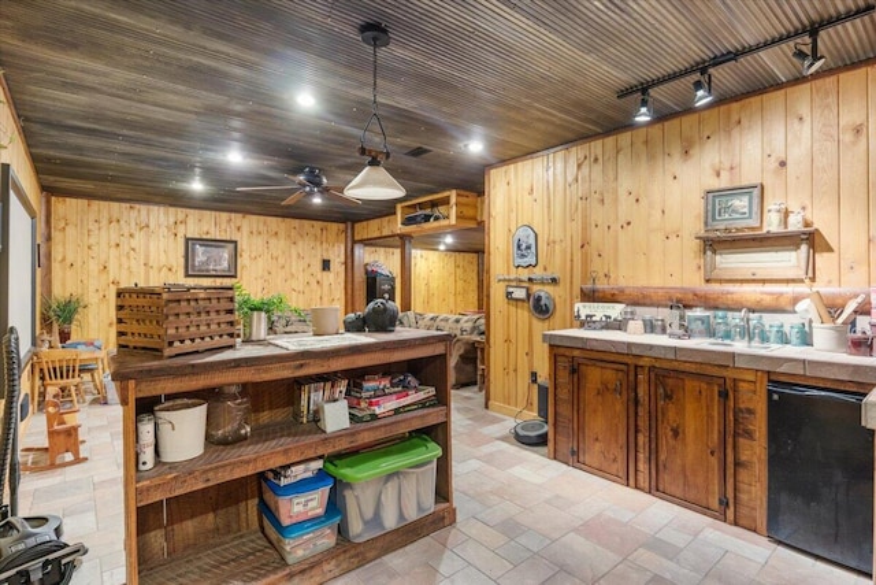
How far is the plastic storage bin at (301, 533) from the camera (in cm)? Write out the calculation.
Edge pixels: (260, 518), (341, 518)
Actual size ≈ 35.3 cm
Size in pixels = 341 - 260 = 81 px
Focal length ≈ 450 px
Distance = focal length * actual size / size in pixels = 450 * 35.3 / 81 = 196.1 cm
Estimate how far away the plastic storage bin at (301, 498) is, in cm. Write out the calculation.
Edge pixels: (260, 483), (334, 483)
Actual size ≈ 31.9 cm
Size in pixels = 334 - 260 = 74 px
Distance = focal length * actual size / size in pixels = 450 * 31.9 / 74 = 194.0 cm
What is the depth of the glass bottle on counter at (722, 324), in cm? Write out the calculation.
Edge pixels: (722, 310), (722, 341)
Actual size ≈ 19.6 cm
Size in pixels = 341 - 310 = 31 px
Distance = focal length * actual size / size in pixels = 450 * 19.6 / 31 = 284.5 cm
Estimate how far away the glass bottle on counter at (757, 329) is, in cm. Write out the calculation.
Edge pixels: (758, 314), (759, 344)
Actual size ≈ 18.3 cm
Size in pixels = sqrt((759 - 758)^2 + (344 - 314)^2) = 30 px
Distance = focal length * actual size / size in pixels = 450 * 18.3 / 30 = 274.5 cm
